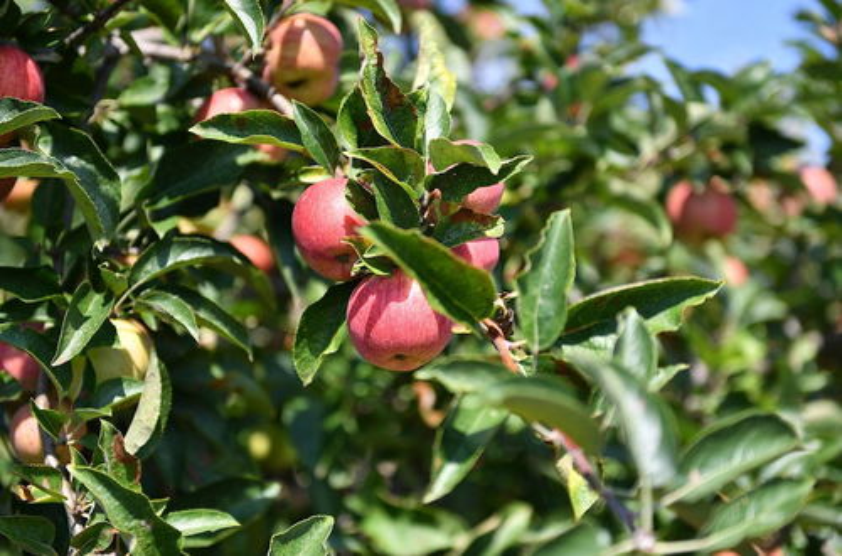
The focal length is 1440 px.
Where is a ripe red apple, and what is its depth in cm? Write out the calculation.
Position in the image: (394, 322)
Edges: (354, 290), (436, 354)
Span in the image = √((436 − 354)² + (354 − 290)²) = 104 px
Real span ≈ 6.8 cm
Depth = focal length × real span ÷ span in the image = 1440 × 6.8 ÷ 104 = 94.2 cm
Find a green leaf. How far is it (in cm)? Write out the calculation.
Position in the image: (644, 300)
Edges: (566, 327), (721, 283)
Span in the image = √((721 − 566)² + (327 − 283)²) = 161 px
Real span ≈ 10.4 cm
Depth = focal length × real span ÷ span in the image = 1440 × 10.4 ÷ 161 = 93.0 cm
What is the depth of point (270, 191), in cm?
115.7
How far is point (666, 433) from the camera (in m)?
0.768
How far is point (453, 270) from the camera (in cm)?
86.0
